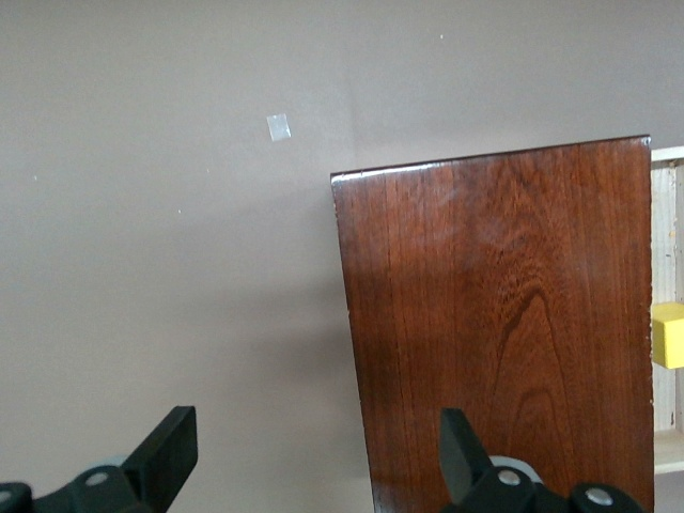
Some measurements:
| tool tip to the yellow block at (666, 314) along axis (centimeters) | 24.4 |
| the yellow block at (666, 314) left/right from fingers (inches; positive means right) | 12.9 |
